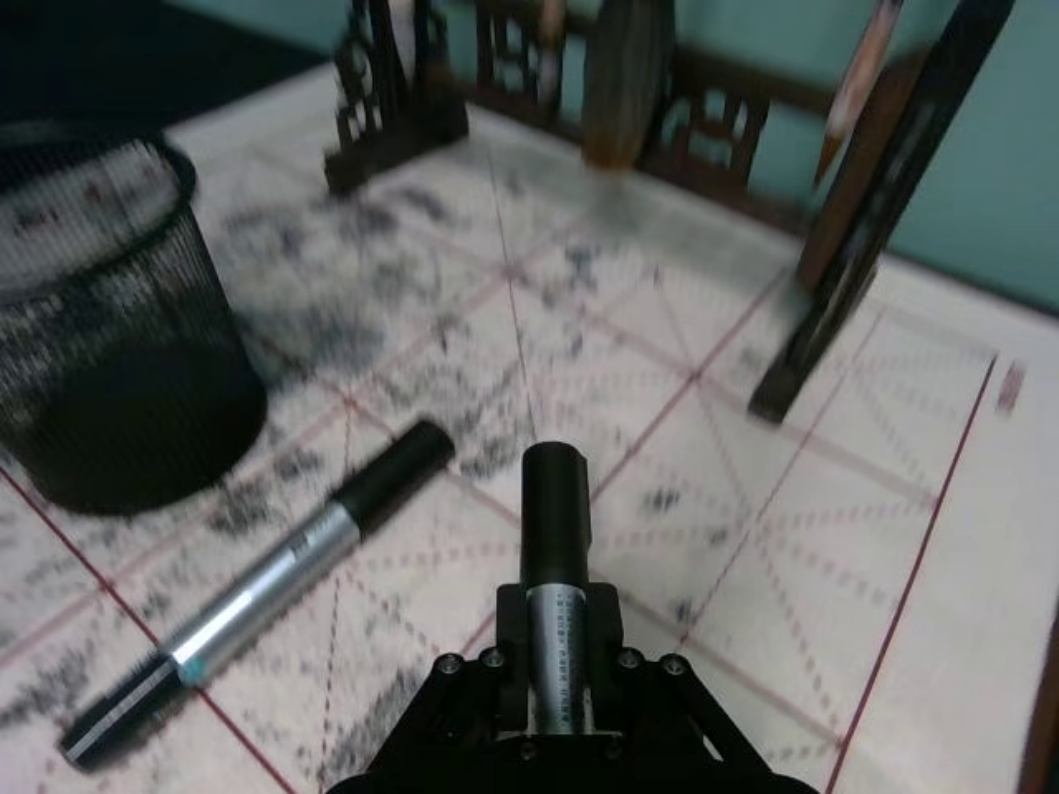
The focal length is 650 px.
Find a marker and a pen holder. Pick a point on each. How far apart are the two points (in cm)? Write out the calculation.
Marker: at (369, 497), depth: about 20.0 cm
Pen holder: at (134, 392), depth: about 18.9 cm
Gap in the image plane: about 7.4 cm
Depth gap = 20.0 - 18.9 = 1.1 cm
Straight-line distance = sqrt(gap in the image plane^2 + depth gap^2) = sqrt(7.4^2 + 1.1^2) = 7.5 cm
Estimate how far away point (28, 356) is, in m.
0.165
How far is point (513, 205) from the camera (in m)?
0.314
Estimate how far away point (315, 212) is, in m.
0.309
